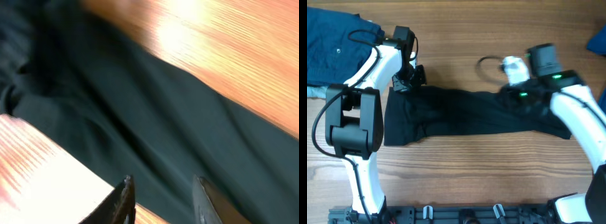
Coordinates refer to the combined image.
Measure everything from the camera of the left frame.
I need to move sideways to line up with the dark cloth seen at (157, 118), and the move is 12 millimeters left.
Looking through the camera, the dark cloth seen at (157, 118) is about 216 millimeters away.
